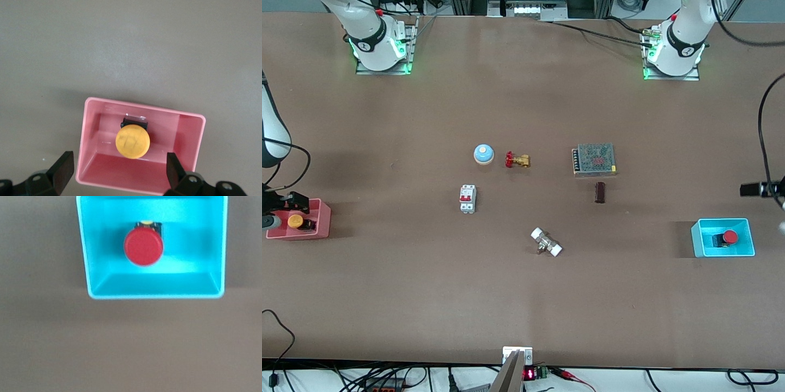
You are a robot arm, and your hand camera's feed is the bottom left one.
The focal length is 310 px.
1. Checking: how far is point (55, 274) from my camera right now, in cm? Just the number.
41.5
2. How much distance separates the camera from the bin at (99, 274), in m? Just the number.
0.369
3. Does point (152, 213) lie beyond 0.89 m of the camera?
no
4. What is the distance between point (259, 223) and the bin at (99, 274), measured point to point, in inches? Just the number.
7.8
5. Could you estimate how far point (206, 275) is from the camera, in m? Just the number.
0.375
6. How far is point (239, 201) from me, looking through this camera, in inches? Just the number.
13.9
